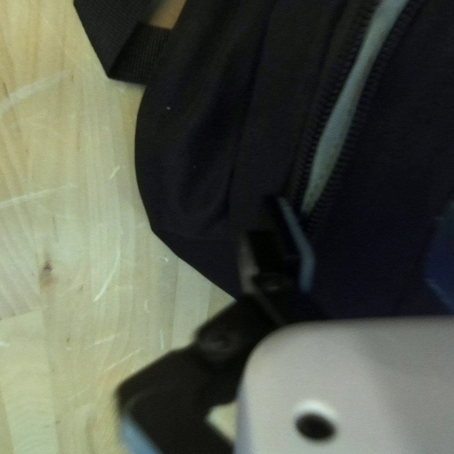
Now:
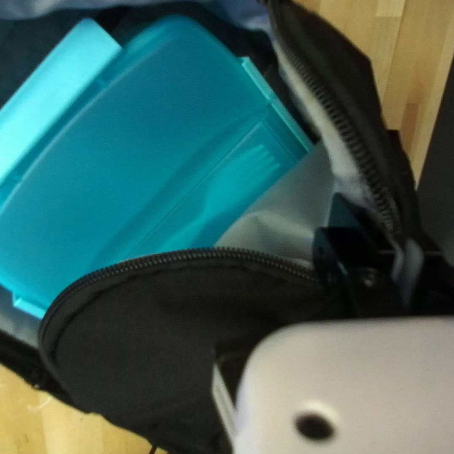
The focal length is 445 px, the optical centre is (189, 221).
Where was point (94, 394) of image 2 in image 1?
moved
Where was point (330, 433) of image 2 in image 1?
on the gripper
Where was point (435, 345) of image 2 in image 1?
on the gripper
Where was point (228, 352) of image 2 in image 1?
on the gripper
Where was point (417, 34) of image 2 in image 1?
out of view
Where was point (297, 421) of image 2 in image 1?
on the gripper
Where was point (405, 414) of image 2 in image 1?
on the gripper
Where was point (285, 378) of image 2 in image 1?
on the gripper
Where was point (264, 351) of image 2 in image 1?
on the gripper
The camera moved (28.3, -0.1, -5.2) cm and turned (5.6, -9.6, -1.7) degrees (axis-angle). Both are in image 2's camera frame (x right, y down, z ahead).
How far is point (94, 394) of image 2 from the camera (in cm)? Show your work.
Match in image 1: it moved, so can't triangulate
Estimated depth ≈ 18.0 cm
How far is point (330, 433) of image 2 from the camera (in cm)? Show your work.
Match in image 1: it moves with the camera, so can't triangulate
Estimated depth ≈ 6.4 cm
